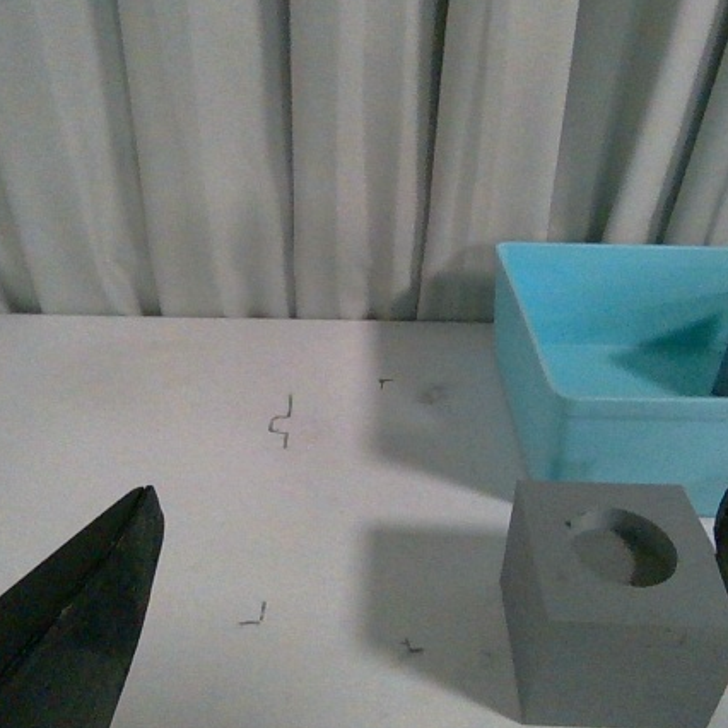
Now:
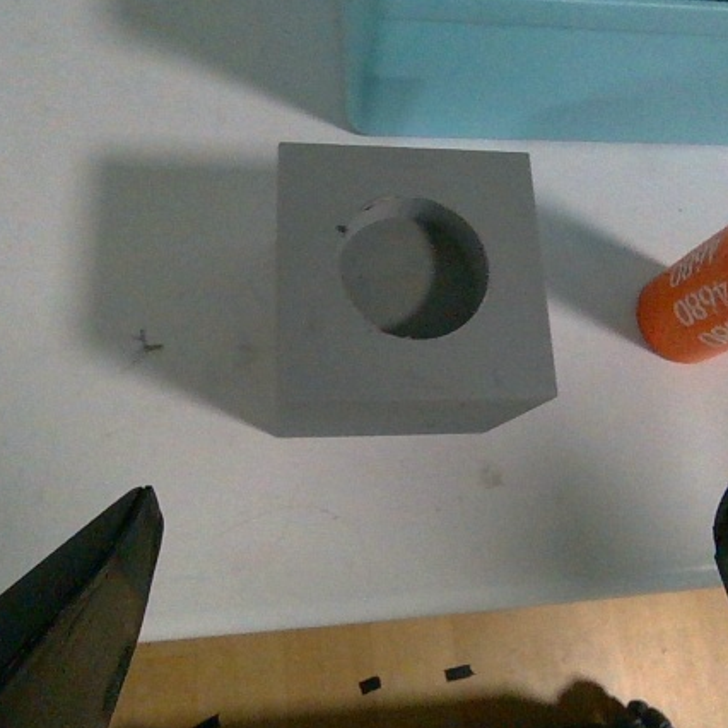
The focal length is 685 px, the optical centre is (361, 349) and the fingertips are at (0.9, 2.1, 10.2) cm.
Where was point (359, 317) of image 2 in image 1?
[593, 574]
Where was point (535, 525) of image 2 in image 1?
out of view
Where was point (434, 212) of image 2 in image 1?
[627, 521]
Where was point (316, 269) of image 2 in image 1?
[556, 544]
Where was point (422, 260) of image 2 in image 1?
[625, 554]
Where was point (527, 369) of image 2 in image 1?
[723, 608]
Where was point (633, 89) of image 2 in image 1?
out of view
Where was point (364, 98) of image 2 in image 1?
[553, 479]
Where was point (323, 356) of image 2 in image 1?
[574, 593]
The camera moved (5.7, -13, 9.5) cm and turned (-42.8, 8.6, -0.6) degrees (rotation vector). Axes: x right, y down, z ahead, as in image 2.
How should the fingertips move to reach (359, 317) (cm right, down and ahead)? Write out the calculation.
Match in image 1: (593, 574)
Lens distortion: small
Corrected for the turn = (593, 574) rotated by (42.8, -8.6, 0.6) degrees = (487, 38)
Parallax in y = 38 - 317 = -279 px
Pixels from centre = 38 - 349 = -311 px
Depth = (focal length * move down - pixels from centre * move ahead) / parallax = (685 * (-13) - (-311) * 9.5) / (-279) = (-8905 - (-2954.5)) / (-279) = -5950.5 / (-279) = 21.3 cm
Right of the camera = (x - centre x) * depth / focal length = (359 - 361) * 21.3 / 685 = -0.1 cm
Down from the camera = (y - centre y) * depth / focal length = (317 - 349) * 21.3 / 685 = -1.0 cm
From the fingertips = (right, down, depth) - fingertips = (-0.1, -1.0, 21.3) - (0.9, 2.1, 10.2) = (-1.0, -3.1, 11.1) cm
Would closing now pinch that exact spot? no
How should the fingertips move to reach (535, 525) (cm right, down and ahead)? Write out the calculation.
Match in image 1: out of view, so can't triangulate
Estimated depth ≈ 28.4 cm
Right of the camera = (x - centre x) * depth / focal length = (535 - 361) * 28.4 / 685 = 7.2 cm
Down from the camera = (y - centre y) * depth / focal length = (525 - 349) * 28.4 / 685 = 7.3 cm
From the fingertips = (right, down, depth) - fingertips = (7.2, 7.3, 28.4) - (0.9, 2.1, 10.2) = (6.3, 5.2, 18.2) cm
Would closing now pinch that exact spot? no
